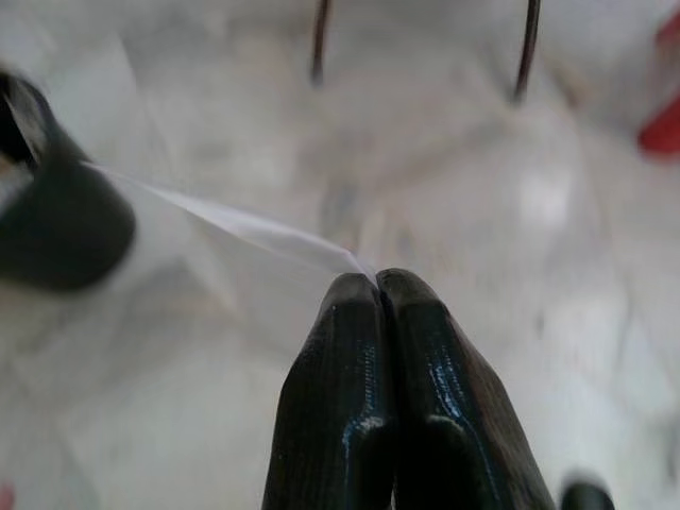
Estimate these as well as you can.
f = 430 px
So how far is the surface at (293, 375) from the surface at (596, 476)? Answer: 68.8 cm
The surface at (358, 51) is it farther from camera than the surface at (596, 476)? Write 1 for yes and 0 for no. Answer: 1
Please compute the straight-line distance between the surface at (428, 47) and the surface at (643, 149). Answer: 47.7 cm
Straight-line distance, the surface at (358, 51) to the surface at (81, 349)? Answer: 82.7 cm
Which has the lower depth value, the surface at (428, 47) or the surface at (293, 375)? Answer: the surface at (293, 375)
